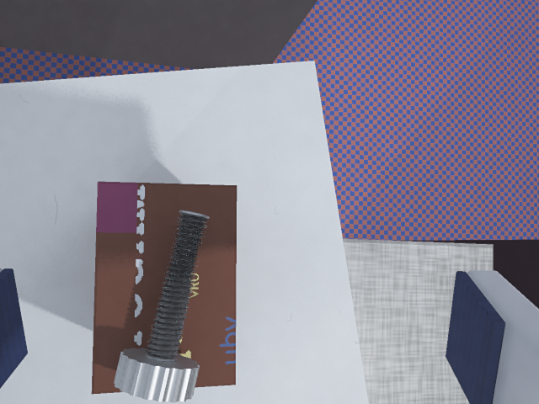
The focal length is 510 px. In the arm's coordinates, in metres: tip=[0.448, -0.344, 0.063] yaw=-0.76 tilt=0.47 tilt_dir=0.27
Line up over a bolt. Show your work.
Bolt: at (161, 360)
Where the gripper would land: (206, 290)
Gap right in the image ≈ -0.015 m
Gap up in the image ≈ -0.019 m
Image right, in the arm's axes = (cos(yaw), sin(yaw)) = (cos(-0.76), sin(-0.76)) = (0.725, -0.689)
Image up, in the arm's axes = (-sin(yaw), cos(yaw)) = (0.689, 0.725)
Move = gap right * image right + gap up * image up = -0.015 * (0.725, -0.689) + (-0.019) * (0.689, 0.725) = (-0.024, -0.003) m
Goal = tip + move = (0.448, -0.344) + (-0.024, -0.003) = (0.424, -0.347) m
Distance to move = sqrt((-0.024)^2 + (-0.003)^2) = 0.024 m
Lined up already (within 0.02 m)? 0.024 >= 0.02, so no
